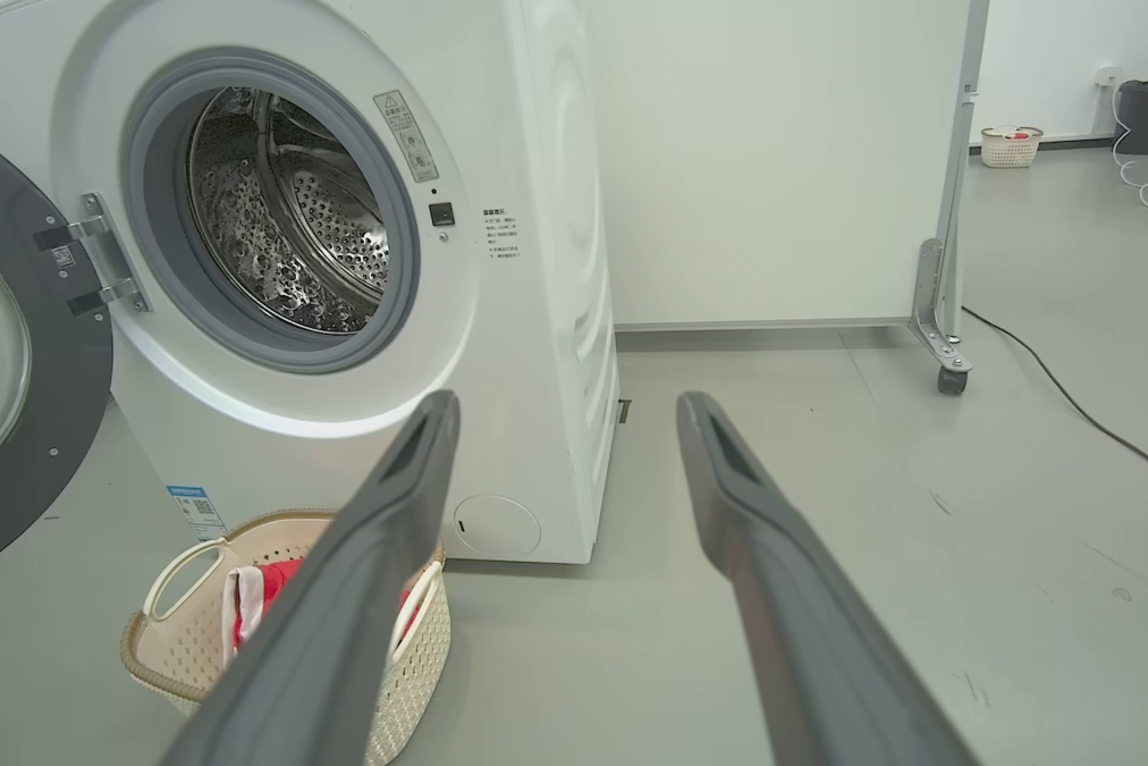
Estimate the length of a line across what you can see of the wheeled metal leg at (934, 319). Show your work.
True span ≈ 25.3 cm
Opposite edges: (920, 255), (952, 394)
Span in the image = √((952 − 920)² + (394 − 255)²) = 143 px
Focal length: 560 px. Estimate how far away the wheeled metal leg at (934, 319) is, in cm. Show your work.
Depth = focal length × true span ÷ span in the image = 560 × 25.3 ÷ 143 = 99.1 cm
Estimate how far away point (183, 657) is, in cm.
53.5
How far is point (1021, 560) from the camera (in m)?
0.622
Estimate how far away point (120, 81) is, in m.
0.488
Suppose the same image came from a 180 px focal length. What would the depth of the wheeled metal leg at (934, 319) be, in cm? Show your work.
Depth = focal length × true span ÷ span in the image = 180 × 25.3 ÷ 143 = 31.8 cm
